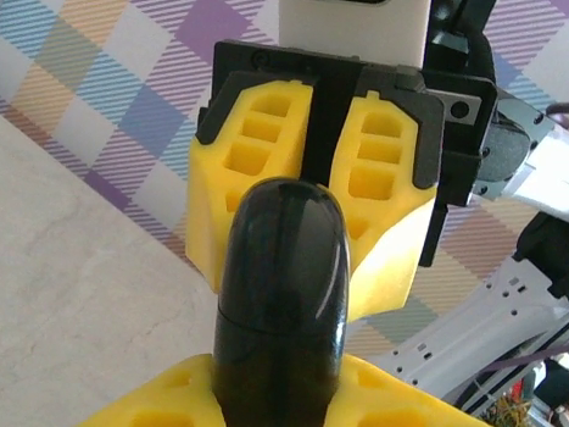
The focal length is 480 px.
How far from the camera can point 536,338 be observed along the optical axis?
0.454 meters

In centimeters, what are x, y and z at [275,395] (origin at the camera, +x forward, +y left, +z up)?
(6.9, 0.1, -2.6)

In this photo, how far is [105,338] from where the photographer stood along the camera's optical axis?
0.509 metres

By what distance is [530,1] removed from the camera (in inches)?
25.41

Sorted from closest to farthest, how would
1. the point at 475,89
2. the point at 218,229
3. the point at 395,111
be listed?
1. the point at 218,229
2. the point at 395,111
3. the point at 475,89

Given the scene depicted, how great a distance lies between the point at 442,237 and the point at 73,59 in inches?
25.83

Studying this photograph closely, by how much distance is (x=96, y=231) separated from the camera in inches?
25.71

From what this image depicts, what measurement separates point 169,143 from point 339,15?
0.658 m

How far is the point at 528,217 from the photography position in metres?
0.718

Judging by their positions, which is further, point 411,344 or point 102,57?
point 102,57

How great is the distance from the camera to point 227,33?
0.722 metres

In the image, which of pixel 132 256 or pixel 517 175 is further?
pixel 132 256

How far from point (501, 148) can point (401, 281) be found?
0.170m

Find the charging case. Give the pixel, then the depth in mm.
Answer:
[284, 305], 67 mm

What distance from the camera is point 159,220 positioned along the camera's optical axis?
0.816 metres

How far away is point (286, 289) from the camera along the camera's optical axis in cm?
6.8

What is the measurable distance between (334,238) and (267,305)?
0.015 metres

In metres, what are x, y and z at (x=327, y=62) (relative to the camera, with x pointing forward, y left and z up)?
(0.154, -0.014, 0.048)
